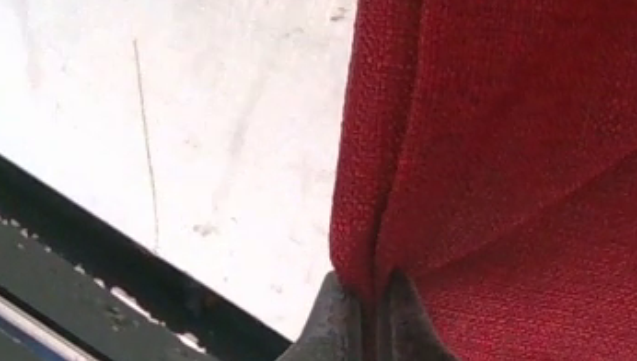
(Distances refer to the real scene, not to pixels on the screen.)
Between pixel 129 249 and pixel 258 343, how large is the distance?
0.054m

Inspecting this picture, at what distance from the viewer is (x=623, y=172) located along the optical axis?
0.535 feet

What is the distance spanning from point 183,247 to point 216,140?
0.048 m

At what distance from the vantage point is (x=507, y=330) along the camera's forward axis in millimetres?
193

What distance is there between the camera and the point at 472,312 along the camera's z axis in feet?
0.632

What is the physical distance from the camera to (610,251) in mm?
173

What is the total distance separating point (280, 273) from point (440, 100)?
0.359ft

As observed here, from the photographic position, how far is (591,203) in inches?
6.65

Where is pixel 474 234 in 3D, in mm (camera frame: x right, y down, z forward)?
(35, 12, 175)

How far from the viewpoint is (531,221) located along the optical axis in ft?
0.570

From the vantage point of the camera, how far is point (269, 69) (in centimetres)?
20.0

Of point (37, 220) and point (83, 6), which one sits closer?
point (83, 6)

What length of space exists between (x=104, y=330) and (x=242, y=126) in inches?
4.80

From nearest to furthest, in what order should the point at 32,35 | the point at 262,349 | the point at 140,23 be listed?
the point at 140,23
the point at 32,35
the point at 262,349

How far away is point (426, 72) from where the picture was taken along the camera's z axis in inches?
5.64

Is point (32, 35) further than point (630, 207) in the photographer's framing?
Yes

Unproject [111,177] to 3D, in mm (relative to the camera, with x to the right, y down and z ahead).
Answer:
(-63, -1, 250)

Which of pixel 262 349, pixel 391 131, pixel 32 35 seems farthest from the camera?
pixel 262 349

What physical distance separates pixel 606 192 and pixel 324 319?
0.268ft

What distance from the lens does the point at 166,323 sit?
279mm

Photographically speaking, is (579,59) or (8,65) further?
(8,65)

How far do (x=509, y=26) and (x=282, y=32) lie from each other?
0.066 metres

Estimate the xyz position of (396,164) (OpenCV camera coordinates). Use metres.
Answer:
(0.014, -0.003, 0.140)
